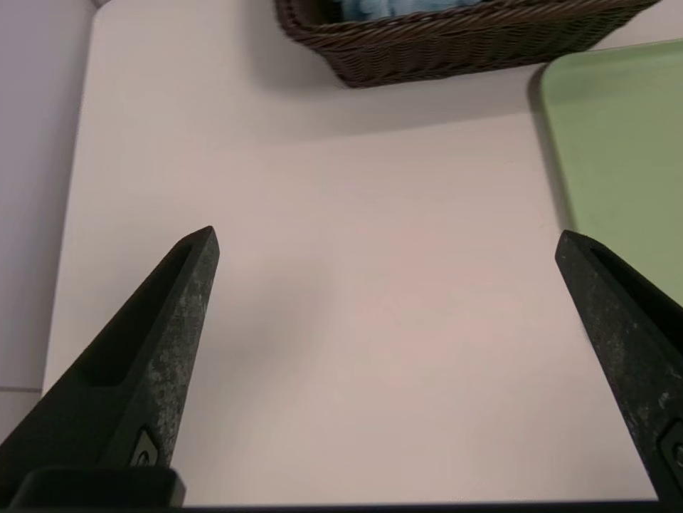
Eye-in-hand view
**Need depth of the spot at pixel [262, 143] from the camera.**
Roughly 418 mm.

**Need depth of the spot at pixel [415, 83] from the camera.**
Roughly 416 mm.

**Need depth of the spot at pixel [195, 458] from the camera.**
Roughly 333 mm.

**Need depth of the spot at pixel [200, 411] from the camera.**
Roughly 345 mm.

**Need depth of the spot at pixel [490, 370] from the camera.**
Roughly 323 mm.

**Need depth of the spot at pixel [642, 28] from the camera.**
Roughly 400 mm.

